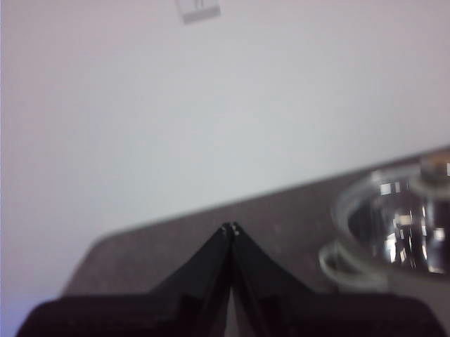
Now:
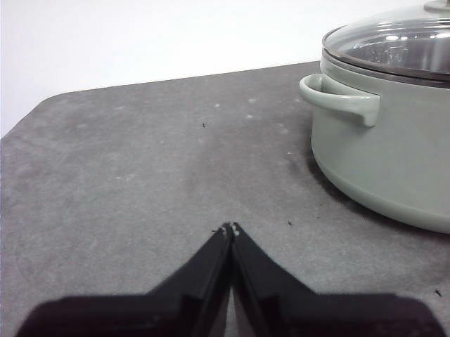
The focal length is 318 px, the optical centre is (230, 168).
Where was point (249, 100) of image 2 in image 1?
[274, 229]
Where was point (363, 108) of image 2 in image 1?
[373, 289]
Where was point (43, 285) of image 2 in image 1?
out of view
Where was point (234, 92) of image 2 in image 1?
[260, 220]
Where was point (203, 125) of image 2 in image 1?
hidden
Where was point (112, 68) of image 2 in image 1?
[152, 208]
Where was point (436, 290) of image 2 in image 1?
out of view
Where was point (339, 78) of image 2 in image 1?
[350, 257]
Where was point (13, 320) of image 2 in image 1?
out of view
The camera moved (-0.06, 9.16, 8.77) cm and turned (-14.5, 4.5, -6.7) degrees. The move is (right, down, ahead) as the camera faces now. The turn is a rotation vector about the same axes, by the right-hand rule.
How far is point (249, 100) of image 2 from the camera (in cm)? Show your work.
Match in image 1: (274, 229)
Lens distortion: small
With the camera's turn undone = (274, 229) rotated by (14.5, -4.5, 6.7) degrees = (246, 151)
Shift in y = 151 − 100 = 51 px
Pixels from centre = 151 − 168 = -17 px
Depth = (focal length × move down − pixels from centre × move ahead) / shift = (318 × 9.16 − (-17) × 8.77) / 51 = (2912.88 − (-149.09)) / 51 = 3061.97 / 51 = 60.0 cm
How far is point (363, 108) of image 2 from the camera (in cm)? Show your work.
Match in image 1: (373, 289)
Lens distortion: small
With the camera's turn undone = (373, 289) rotated by (14.5, -4.5, 6.7) degrees = (327, 214)
Shift in y = 214 − 108 = 106 px
Pixels from centre = 214 − 168 = 46 px
Depth = (focal length × move down − pixels from centre × move ahead) / shift = (318 × 9.16 − 46 × 8.77) / 106 = (2912.88 − 403.42) / 106 = 2509.46 / 106 = 23.7 cm
